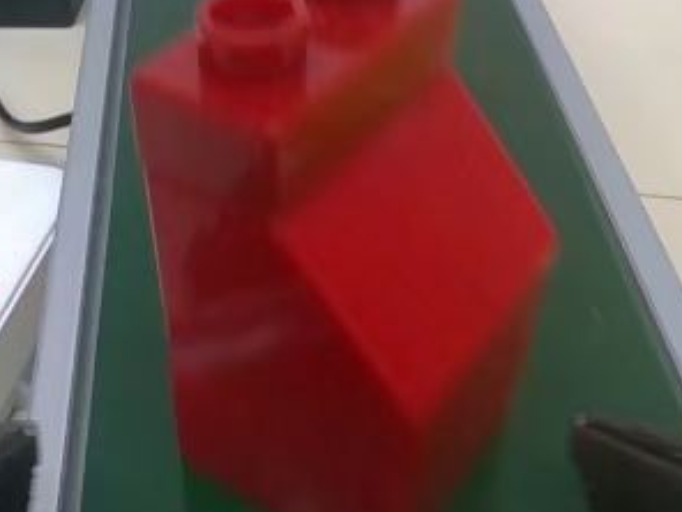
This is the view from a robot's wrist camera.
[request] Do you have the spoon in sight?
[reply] No.
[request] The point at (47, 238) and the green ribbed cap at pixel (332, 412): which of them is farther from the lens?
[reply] Green ribbed cap not found.
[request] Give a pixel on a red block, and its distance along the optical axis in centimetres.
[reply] (344, 245), 9.1cm
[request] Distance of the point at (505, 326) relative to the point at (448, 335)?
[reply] Approx. 0.9cm.
